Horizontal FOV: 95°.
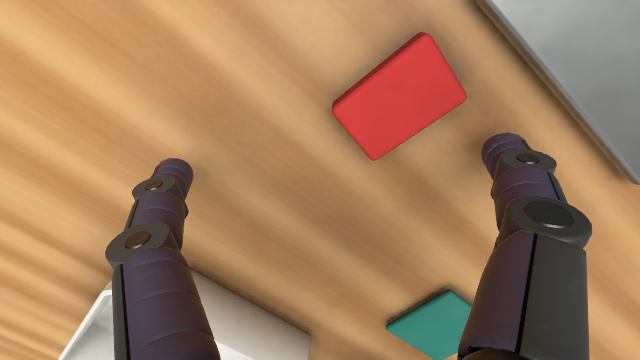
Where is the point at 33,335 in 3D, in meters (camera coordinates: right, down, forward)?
(-0.270, 0.147, 0.278)

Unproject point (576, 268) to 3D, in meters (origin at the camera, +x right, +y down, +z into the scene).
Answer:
(0.058, 0.020, 0.066)

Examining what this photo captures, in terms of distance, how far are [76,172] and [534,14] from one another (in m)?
0.24

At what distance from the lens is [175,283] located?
0.07 m

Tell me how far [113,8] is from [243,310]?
191mm

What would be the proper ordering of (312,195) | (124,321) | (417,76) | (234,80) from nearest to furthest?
(124,321)
(417,76)
(234,80)
(312,195)

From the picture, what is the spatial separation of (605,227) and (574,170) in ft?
0.15

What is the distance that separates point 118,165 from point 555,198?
0.674 ft

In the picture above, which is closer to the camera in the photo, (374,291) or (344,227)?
(344,227)

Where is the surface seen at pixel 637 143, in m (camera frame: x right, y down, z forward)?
(0.142, -0.016, 0.132)

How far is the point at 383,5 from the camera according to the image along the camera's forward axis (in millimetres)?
121

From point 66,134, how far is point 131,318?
0.494 feet

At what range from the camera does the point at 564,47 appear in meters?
0.12

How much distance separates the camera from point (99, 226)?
198 mm

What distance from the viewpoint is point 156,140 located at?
161 mm

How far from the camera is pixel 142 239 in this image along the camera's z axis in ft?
0.28

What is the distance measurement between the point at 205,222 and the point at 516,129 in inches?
7.16

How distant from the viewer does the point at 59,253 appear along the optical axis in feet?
0.71

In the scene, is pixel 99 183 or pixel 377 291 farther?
pixel 377 291

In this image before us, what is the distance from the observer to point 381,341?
0.24m

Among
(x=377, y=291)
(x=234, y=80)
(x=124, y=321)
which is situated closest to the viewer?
(x=124, y=321)

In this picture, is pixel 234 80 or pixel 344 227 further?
pixel 344 227

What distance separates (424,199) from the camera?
167 millimetres
